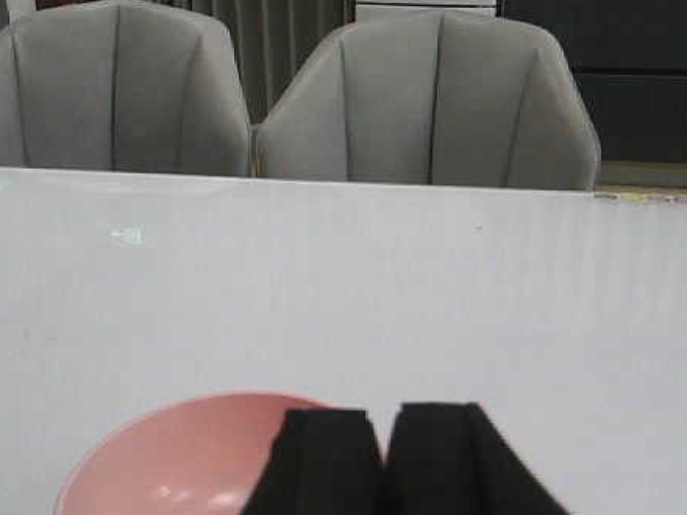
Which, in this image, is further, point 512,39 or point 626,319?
point 512,39

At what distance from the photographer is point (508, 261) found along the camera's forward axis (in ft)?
2.235

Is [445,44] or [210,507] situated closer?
[210,507]

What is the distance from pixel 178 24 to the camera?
1196mm

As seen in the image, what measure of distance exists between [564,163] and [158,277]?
60.2cm

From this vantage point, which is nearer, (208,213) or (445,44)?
(208,213)

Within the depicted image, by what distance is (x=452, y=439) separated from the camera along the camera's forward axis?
10.0 centimetres

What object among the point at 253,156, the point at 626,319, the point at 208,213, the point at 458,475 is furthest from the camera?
the point at 253,156

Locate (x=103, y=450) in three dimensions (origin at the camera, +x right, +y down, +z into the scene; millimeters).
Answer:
(-104, 84, 341)

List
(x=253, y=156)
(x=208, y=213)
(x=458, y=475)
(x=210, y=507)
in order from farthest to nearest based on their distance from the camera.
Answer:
(x=253, y=156) → (x=208, y=213) → (x=210, y=507) → (x=458, y=475)

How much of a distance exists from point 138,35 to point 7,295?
2.278ft

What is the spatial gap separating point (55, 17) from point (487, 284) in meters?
0.893

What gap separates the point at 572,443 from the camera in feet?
1.436

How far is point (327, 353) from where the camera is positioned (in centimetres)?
53.3

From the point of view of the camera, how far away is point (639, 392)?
487mm

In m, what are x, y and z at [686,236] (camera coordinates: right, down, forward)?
(0.330, -0.020, 0.734)

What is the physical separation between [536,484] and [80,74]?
123.7 centimetres

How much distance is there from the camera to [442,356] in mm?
529

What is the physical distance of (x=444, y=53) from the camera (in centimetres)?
115.3

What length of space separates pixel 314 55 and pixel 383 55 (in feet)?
0.337

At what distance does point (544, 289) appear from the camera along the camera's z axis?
2.055 ft

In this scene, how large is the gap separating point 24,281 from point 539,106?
2.342 ft

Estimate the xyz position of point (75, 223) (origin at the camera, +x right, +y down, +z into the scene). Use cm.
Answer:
(-26.6, -3.3, 77.7)
